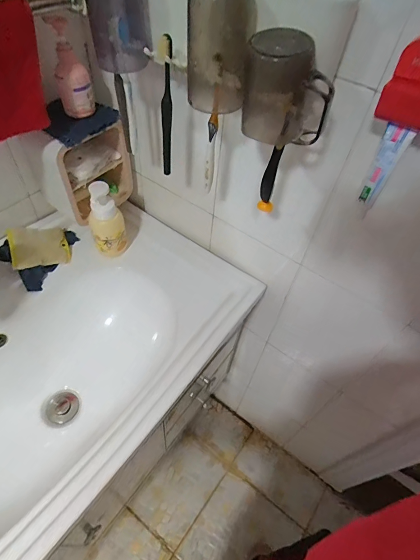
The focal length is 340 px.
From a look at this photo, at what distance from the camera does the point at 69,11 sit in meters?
0.483

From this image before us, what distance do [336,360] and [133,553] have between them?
2.855 ft

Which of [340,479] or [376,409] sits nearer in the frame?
[376,409]

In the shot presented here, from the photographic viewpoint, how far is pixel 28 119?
1.564 ft

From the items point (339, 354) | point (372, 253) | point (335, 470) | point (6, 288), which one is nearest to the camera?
point (372, 253)

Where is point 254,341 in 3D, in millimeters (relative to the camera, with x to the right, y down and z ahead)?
(117, 162, 888)

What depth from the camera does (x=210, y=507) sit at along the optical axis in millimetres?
1107

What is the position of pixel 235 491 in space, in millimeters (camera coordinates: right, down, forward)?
(86, 712, 1136)

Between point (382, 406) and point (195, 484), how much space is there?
2.397ft

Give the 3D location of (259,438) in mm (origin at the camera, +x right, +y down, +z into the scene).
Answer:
(181, 583, 1239)

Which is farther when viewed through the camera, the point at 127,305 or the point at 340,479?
the point at 340,479

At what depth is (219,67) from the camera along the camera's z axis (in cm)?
38.1

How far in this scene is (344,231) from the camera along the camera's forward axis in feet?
1.719

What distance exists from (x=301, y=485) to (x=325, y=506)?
8.9cm

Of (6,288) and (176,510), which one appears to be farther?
(176,510)

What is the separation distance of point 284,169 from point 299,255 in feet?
0.553

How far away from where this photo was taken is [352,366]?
2.334 feet

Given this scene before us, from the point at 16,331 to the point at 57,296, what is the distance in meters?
0.096

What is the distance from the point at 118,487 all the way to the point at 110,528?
0.355 feet

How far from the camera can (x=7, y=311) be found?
641 millimetres

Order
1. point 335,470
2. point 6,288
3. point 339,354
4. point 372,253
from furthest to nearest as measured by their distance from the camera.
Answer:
point 335,470
point 339,354
point 6,288
point 372,253

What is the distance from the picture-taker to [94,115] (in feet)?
1.982

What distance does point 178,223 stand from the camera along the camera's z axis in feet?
2.523
